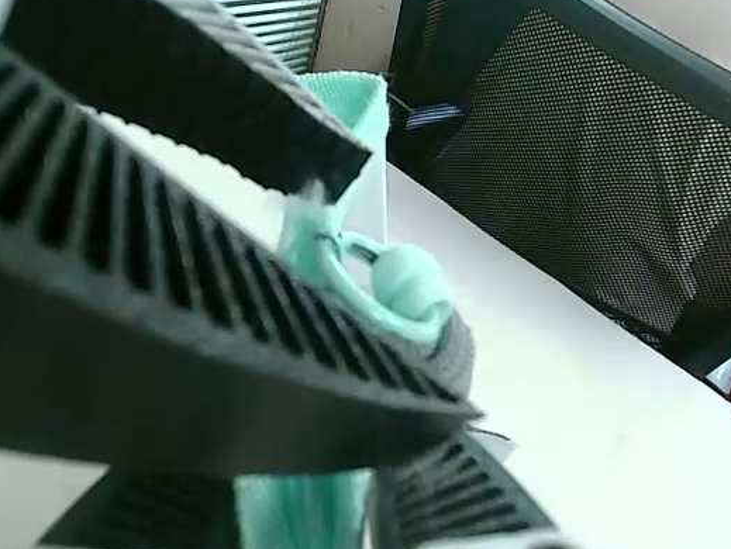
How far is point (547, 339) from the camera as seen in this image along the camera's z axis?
0.450m

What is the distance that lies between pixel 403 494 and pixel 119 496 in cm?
4.1

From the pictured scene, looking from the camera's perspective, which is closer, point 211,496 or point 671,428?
point 211,496

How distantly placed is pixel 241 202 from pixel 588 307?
27.5 cm

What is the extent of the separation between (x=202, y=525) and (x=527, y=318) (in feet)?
1.294

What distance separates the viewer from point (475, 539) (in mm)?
83

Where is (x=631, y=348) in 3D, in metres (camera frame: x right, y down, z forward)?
(0.198, 0.055, 0.481)

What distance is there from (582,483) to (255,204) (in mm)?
266

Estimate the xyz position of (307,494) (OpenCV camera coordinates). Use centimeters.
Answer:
(-1.0, 3.7, 10.6)

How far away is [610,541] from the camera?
1.138 feet

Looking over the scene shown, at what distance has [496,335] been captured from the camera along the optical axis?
0.430m

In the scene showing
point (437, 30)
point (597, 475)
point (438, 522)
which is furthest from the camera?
point (437, 30)

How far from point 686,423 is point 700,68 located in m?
0.246

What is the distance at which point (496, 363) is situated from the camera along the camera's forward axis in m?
0.411

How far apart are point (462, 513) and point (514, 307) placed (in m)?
0.383

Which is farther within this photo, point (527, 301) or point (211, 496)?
point (527, 301)

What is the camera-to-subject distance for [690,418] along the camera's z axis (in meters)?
0.449

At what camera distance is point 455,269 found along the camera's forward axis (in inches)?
18.29

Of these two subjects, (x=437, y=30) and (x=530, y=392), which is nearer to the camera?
(x=530, y=392)

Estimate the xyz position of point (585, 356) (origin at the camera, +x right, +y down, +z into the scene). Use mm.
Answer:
(154, 58, 451)

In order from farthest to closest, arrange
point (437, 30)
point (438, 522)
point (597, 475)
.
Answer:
point (437, 30) > point (597, 475) > point (438, 522)

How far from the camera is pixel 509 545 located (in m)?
0.081

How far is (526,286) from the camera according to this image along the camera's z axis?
484 millimetres
